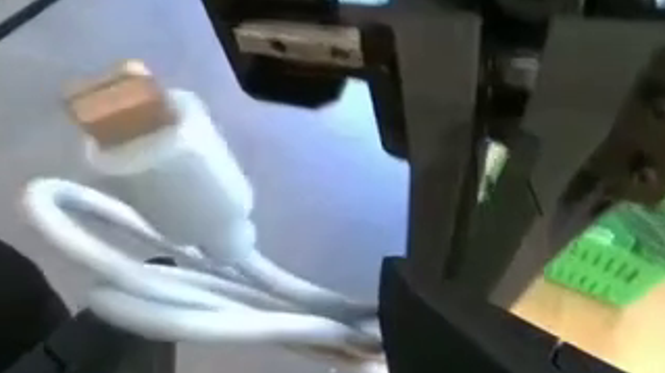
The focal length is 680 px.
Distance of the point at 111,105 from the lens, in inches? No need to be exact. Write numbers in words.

three inches

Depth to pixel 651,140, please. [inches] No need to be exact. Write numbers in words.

seven inches

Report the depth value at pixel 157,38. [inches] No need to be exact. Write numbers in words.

eighty-four inches

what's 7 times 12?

it's 84

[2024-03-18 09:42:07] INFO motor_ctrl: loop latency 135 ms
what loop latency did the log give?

135 ms

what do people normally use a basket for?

it's for holding or carrying things.

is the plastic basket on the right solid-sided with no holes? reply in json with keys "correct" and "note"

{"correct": false, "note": "the basket has holes in its sides"}

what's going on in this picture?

a close-up from a gripper's camera shows a looped white cable with a metal-tipped plug among dark gripper parts, with a green basket off to the side.

